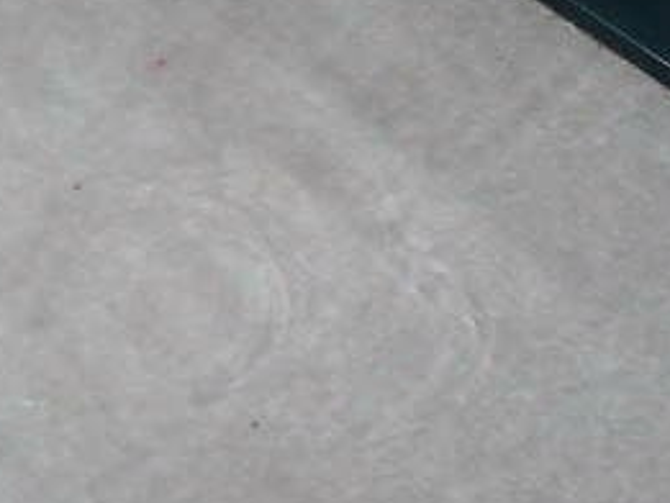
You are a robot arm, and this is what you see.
The camera is separated from point (178,132) by 14.3 in.
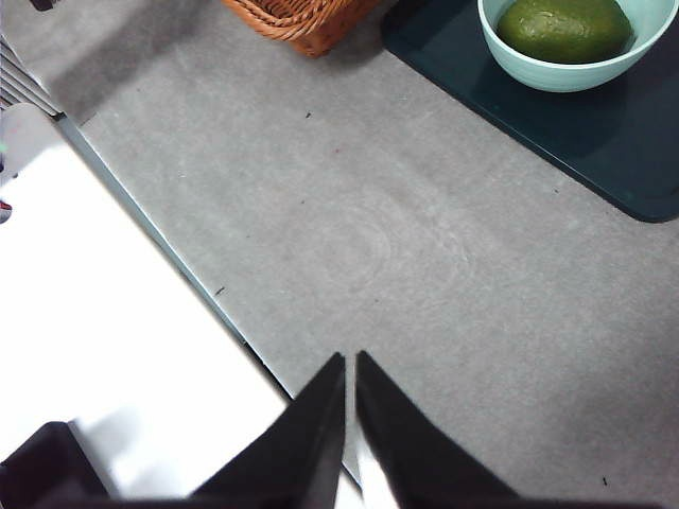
The camera is separated from point (293,104) by 15.7 in.
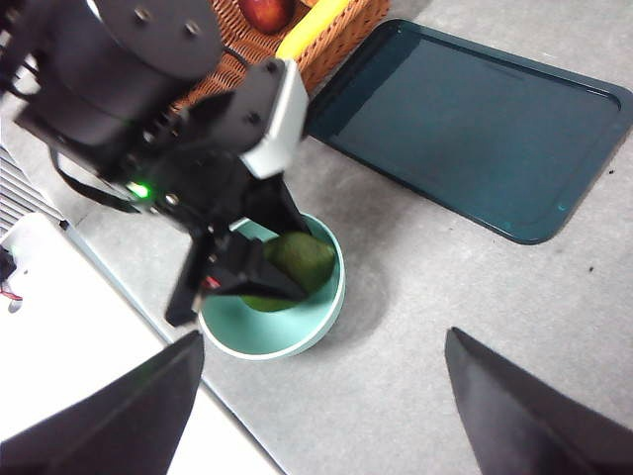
The camera is separated from point (156,301) by 16.8 in.
